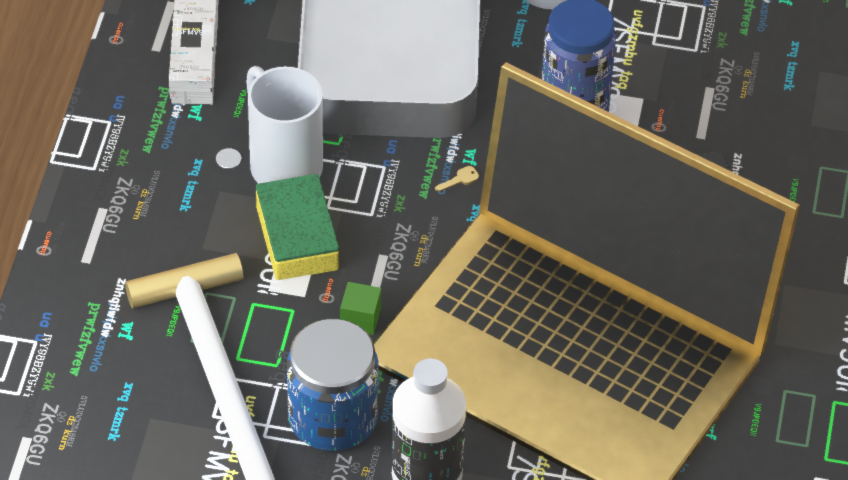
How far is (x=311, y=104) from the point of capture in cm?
329.3

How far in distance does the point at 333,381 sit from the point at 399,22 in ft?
1.777

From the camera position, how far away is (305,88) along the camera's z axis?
3282mm

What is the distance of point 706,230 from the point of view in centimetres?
312.7

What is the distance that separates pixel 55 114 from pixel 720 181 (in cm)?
136.9

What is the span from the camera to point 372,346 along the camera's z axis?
10.061ft

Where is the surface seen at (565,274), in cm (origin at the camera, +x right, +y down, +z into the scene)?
(13.6, 3.3, 323.7)

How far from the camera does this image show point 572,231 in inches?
127.01

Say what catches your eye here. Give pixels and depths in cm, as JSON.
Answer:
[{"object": "key", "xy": [460, 177], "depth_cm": 332.3}, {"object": "hammer", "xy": [209, 346], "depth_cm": 316.0}]

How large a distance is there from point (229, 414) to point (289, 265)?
184mm

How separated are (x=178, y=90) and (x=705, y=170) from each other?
1.908 feet

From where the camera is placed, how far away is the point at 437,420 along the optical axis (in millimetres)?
2999

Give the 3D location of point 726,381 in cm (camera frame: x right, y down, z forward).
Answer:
(28.4, 13.3, 316.3)

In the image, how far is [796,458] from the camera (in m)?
3.124

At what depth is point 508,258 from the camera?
10.657ft
